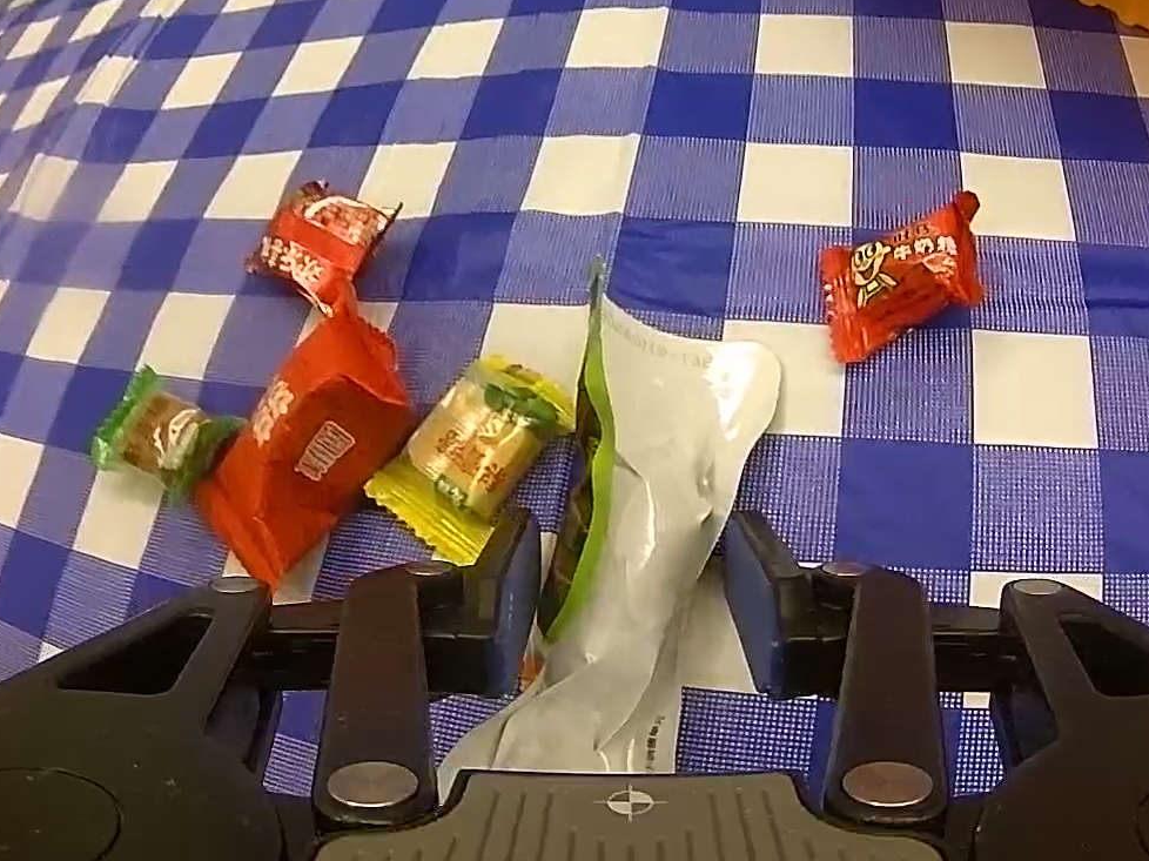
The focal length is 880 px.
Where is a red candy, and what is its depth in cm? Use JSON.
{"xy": [888, 284], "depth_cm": 18.2}
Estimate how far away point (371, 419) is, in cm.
18.0
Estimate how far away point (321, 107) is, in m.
0.27
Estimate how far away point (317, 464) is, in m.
0.18
